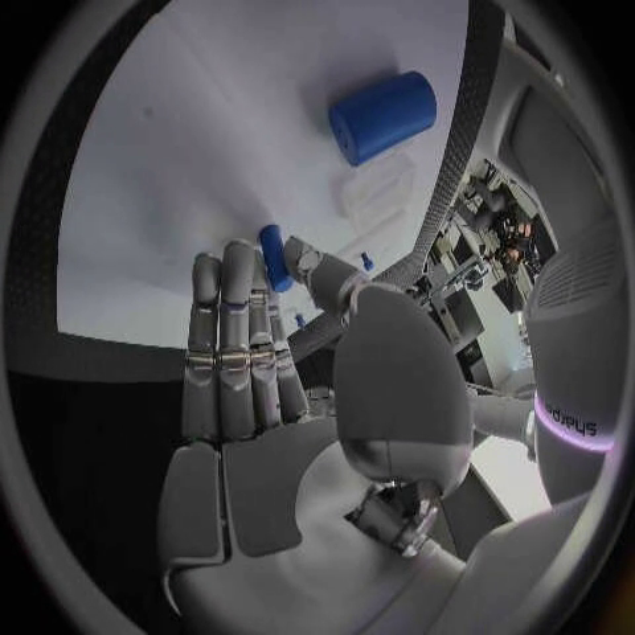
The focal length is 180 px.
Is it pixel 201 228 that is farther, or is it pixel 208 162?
pixel 201 228

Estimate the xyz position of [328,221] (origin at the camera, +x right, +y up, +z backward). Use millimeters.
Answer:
(15, 73, -162)

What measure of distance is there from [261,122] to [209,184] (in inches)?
1.55

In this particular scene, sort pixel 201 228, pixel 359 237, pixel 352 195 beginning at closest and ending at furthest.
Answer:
pixel 201 228, pixel 352 195, pixel 359 237

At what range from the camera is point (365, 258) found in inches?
8.92

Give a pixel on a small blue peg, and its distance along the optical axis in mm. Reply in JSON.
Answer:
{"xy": [274, 255], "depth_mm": 113}

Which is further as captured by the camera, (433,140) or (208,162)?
(433,140)

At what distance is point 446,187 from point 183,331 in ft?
1.30

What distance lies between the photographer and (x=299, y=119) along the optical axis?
7.7 cm

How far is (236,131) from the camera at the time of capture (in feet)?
0.22

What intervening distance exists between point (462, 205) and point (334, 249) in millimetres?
2673

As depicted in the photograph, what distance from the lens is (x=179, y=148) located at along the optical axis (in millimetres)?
56

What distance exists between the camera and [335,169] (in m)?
0.12

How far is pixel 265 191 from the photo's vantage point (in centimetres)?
10.4

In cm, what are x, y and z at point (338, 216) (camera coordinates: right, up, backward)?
(2.4, 7.8, -16.2)

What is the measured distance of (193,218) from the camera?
0.294ft

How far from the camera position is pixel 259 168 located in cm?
9.0

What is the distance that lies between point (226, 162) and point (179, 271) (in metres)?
0.08
